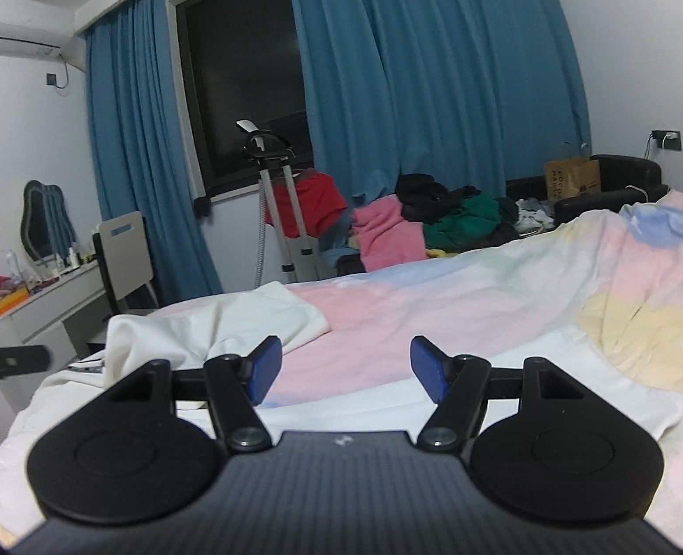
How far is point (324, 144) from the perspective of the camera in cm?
156.1

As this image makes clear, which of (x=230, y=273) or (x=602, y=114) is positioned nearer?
(x=602, y=114)

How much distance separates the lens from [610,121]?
110.1cm

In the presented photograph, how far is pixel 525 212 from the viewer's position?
1209mm

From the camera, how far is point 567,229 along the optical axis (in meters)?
0.63

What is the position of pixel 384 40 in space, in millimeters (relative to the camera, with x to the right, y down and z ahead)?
(211, -1192, 1319)

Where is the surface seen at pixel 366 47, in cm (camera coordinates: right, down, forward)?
(12.0, -115.7, 134.7)

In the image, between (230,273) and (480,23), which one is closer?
(480,23)

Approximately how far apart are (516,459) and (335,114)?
1.70 m

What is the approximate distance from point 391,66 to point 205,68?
3.877ft

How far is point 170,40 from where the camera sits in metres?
1.49

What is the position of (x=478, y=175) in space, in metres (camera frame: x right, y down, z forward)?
(0.695, -0.515, 1.500)

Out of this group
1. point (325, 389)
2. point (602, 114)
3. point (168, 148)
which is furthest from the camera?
point (168, 148)

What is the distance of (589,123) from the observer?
125.9cm

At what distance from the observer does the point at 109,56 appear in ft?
4.71

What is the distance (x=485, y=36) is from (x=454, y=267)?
144.9cm

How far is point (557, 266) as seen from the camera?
520 millimetres

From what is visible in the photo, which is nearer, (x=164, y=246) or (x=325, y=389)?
(x=325, y=389)

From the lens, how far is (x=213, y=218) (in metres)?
1.89

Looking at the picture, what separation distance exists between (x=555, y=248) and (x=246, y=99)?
180.9cm

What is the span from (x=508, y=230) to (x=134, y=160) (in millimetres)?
2149

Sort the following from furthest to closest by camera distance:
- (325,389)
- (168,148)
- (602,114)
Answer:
(168,148) > (602,114) > (325,389)

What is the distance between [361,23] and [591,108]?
1326mm
